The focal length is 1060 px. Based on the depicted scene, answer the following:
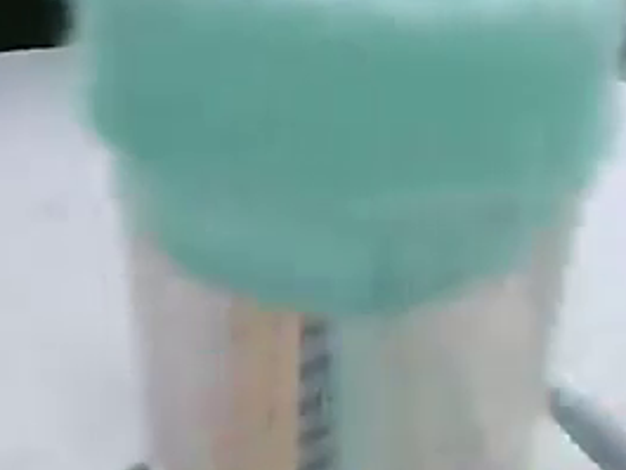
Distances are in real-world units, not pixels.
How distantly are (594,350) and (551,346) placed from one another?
0.077 feet

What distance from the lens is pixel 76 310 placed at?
0.365 meters

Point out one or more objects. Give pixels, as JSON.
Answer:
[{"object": "pouch", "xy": [341, 109]}]

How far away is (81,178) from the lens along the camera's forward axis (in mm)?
426

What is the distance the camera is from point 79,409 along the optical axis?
0.329 meters

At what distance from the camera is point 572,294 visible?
39.2 centimetres

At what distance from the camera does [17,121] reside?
45.5cm

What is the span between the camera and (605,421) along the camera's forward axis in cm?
30.5

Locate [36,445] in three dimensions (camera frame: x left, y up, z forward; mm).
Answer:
(83, -63, 316)

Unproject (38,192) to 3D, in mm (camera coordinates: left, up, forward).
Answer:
(108, 17, 417)

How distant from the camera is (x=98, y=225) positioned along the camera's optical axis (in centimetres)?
40.3

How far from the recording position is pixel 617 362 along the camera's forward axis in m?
0.365
